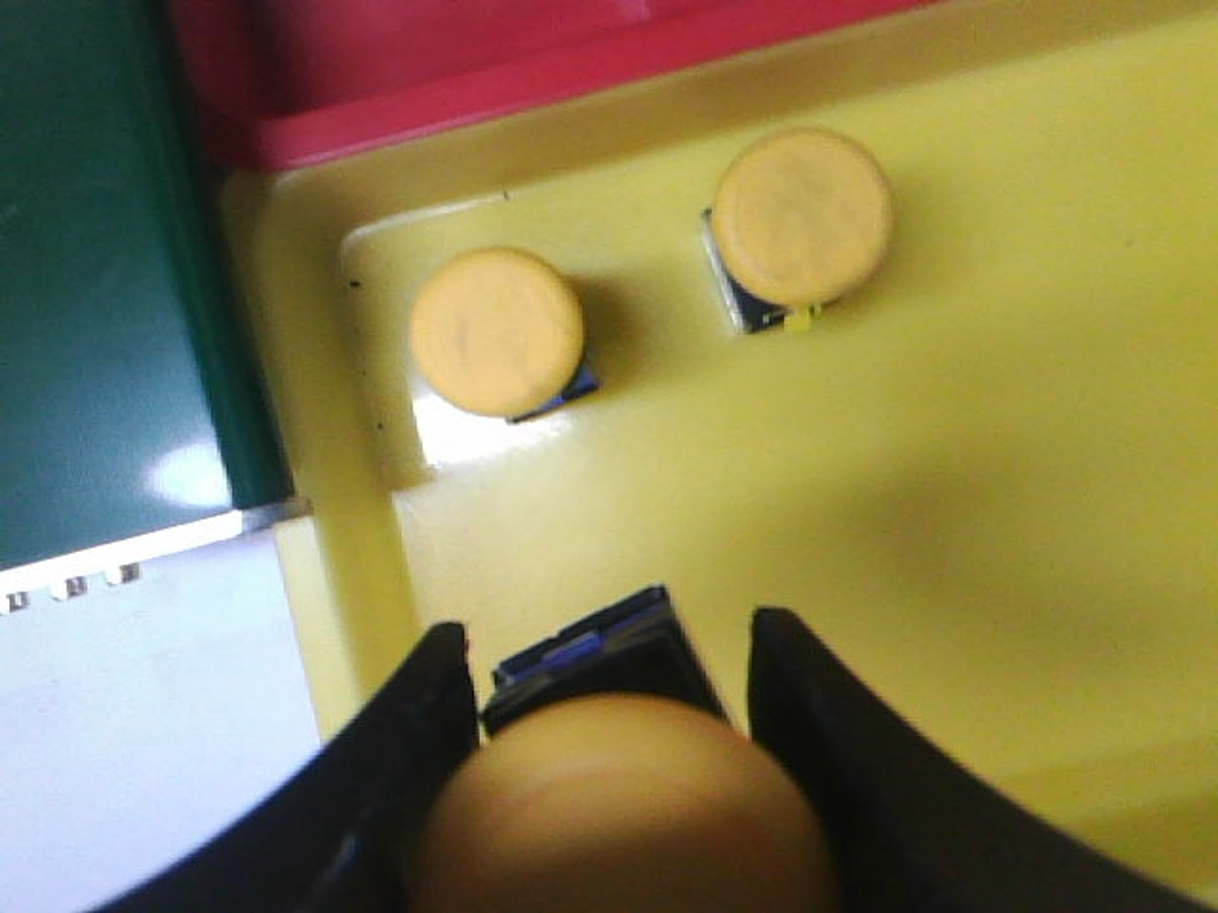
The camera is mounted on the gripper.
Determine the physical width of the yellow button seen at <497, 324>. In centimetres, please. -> Around 4 cm
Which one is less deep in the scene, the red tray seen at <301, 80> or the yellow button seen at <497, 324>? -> The yellow button
